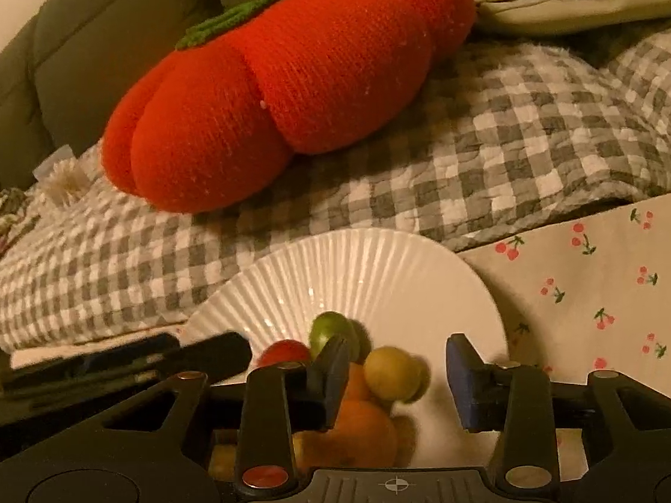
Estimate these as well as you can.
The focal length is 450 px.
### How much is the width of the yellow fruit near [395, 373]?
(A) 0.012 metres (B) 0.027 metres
B

